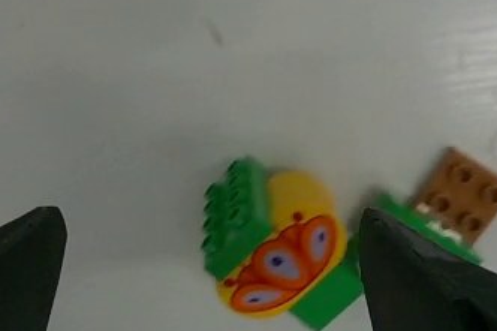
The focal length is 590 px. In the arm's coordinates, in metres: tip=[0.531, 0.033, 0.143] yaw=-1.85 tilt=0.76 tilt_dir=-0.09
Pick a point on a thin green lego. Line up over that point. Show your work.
Thin green lego: at (235, 199)
Spot straight below the gripper: (269, 150)
Offset right in the image: about -0.008 m
Offset up in the image: about -0.015 m
Image right, in the arm's axes = (cos(yaw), sin(yaw)) = (cos(-1.85), sin(-1.85)) = (-0.276, -0.961)
Image up, in the arm's axes = (-sin(yaw), cos(yaw)) = (0.961, -0.276)
Move = offset right * image right + offset up * image up = -0.008 * (-0.276, -0.961) + (-0.015) * (0.961, -0.276) = (-0.012, 0.012) m
Goal = tip + move = (0.531, 0.033) + (-0.012, 0.012) = (0.519, 0.045) m
Distance to move = sqrt((-0.012)^2 + 0.012^2) = 0.017 m
Already lined up (within 0.02 m)? 0.017 < 0.02, so yes
